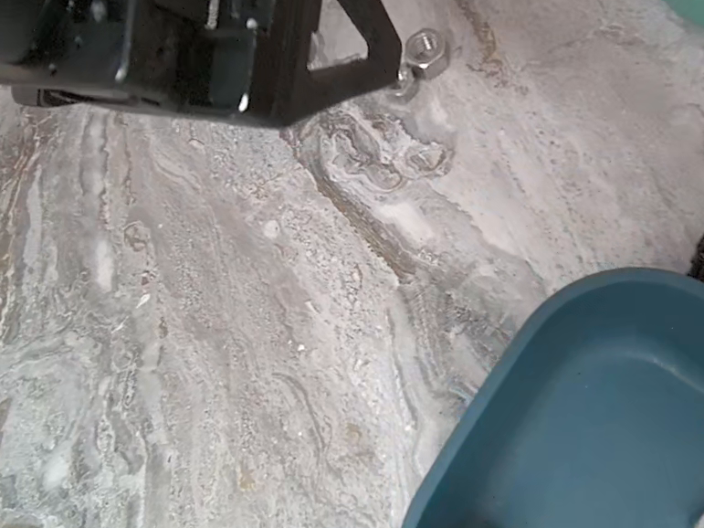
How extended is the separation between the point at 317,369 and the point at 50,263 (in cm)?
20.0

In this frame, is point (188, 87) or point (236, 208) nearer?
point (188, 87)

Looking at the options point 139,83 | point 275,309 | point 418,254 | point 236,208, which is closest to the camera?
point 139,83

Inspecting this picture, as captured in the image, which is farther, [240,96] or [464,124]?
[464,124]

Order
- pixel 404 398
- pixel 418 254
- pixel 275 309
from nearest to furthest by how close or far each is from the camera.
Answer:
pixel 404 398 → pixel 418 254 → pixel 275 309

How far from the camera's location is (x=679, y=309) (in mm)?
223

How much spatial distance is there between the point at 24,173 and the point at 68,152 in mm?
36

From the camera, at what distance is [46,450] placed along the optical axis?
1.219 ft

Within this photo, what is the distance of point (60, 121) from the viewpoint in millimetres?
457

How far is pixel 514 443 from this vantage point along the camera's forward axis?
26.9 cm

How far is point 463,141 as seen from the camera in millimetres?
337

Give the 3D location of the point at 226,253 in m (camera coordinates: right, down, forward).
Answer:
(-0.070, -0.006, 0.370)

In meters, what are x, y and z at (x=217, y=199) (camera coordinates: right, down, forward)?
(-0.078, -0.036, 0.385)

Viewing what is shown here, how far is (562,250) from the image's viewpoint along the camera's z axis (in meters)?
0.297

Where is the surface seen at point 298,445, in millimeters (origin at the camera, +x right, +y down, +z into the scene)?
(-25, 86, 316)

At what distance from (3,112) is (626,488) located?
47.4cm

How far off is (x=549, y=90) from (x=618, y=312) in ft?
0.449

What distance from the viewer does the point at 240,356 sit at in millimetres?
345

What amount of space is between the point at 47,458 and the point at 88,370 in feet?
0.161

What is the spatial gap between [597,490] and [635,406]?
38 millimetres

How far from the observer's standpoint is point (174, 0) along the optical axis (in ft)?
0.481

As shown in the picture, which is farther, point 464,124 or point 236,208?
point 236,208

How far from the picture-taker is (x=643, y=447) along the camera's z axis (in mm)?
252
